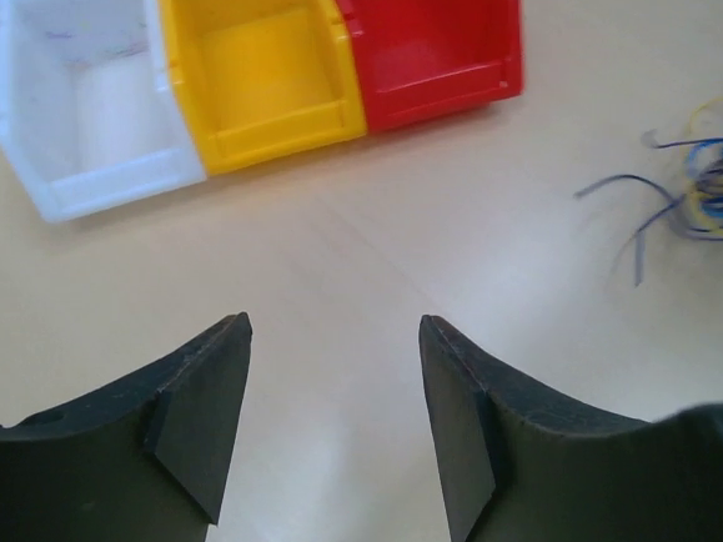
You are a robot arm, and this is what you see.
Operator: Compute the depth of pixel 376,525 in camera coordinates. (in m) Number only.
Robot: 0.288
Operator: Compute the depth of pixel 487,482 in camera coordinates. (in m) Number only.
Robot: 0.075
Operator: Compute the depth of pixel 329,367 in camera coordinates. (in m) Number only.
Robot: 0.324
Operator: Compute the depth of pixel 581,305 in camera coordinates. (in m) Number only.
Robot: 0.327
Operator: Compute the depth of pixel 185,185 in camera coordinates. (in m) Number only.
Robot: 0.346
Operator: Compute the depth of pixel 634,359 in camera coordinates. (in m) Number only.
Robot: 0.313
